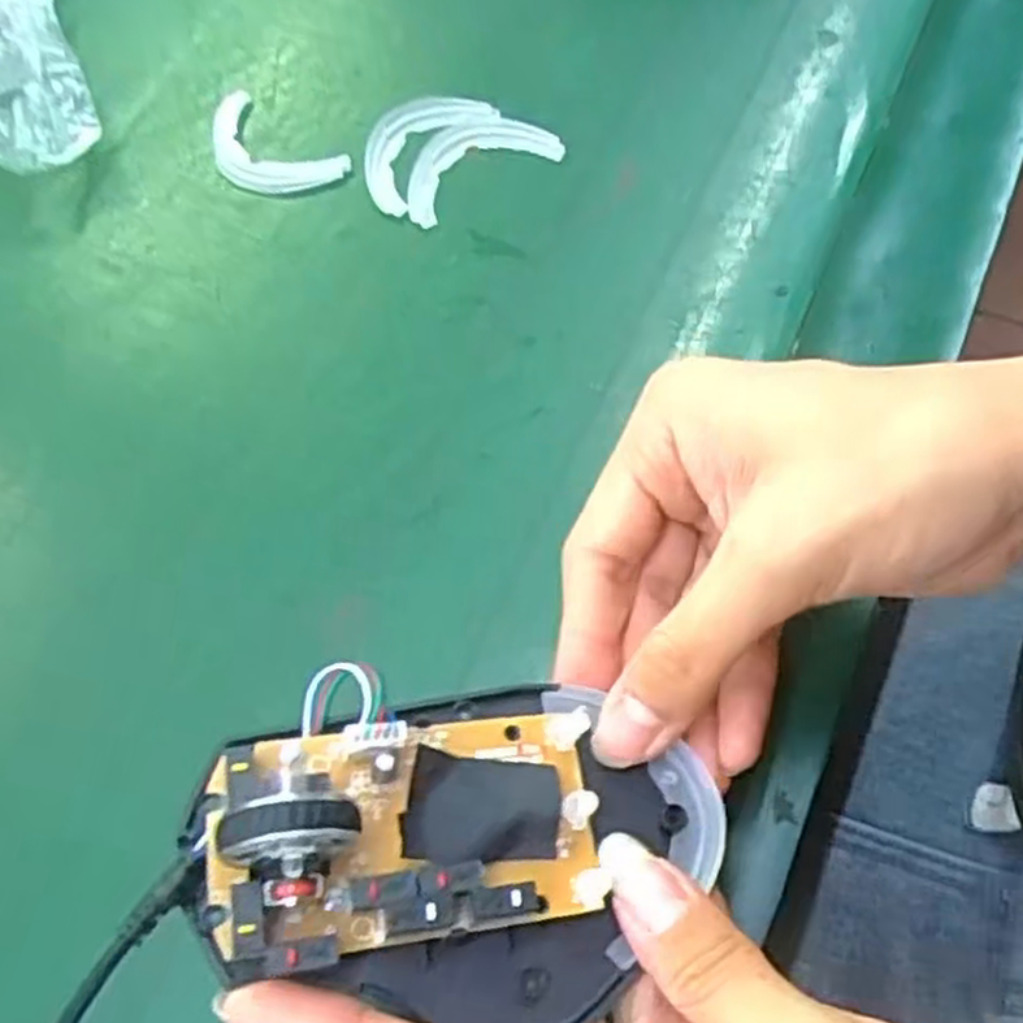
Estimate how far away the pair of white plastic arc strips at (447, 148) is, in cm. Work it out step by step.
Opposite edges: (379, 210), (541, 127)
Actual size ≈ 7.0 cm
Apparent size = √((541 - 379)² + (210 - 127)²) = 182 px
Focal length ≈ 1000 px
Depth = focal length · actual size / apparent size = 1000 · 7.0 / 182 = 38.5 cm
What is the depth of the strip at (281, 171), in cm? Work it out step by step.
Opposite edges: (218, 105), (341, 181)
Actual size ≈ 5.5 cm
Apparent size = √((341 - 218)² + (181 - 105)²) = 145 px
Depth = focal length · actual size / apparent size = 1000 · 5.5 / 145 = 37.9 cm
